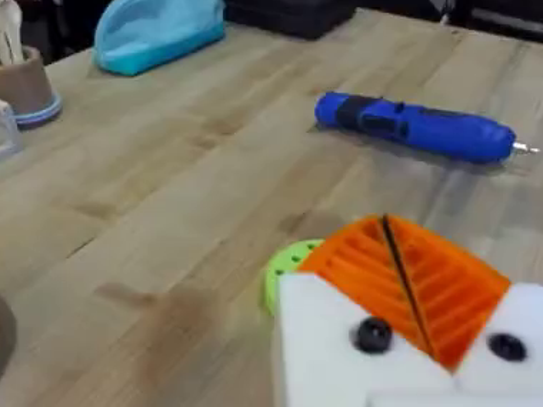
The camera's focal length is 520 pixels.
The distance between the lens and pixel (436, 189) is 51 centimeters.
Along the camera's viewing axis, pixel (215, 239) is 43 centimeters out.
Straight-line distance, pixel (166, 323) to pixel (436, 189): 29 centimeters.
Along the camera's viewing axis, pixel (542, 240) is 45 centimeters out.
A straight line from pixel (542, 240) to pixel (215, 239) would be 28 centimeters long.
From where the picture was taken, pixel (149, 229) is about 44 centimeters away.
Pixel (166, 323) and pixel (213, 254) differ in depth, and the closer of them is pixel (166, 323).
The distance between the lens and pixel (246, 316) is 37 centimeters.
